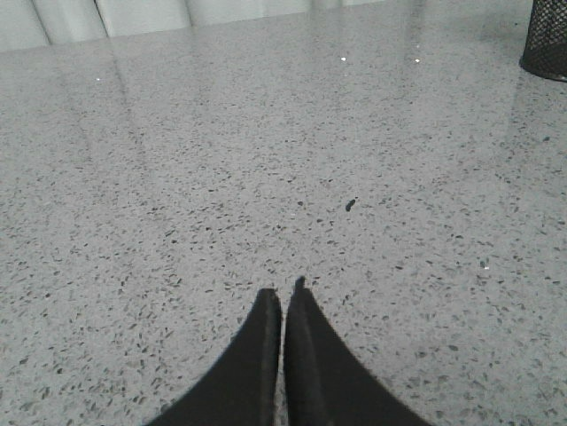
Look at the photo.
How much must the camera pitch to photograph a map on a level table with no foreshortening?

53 deg

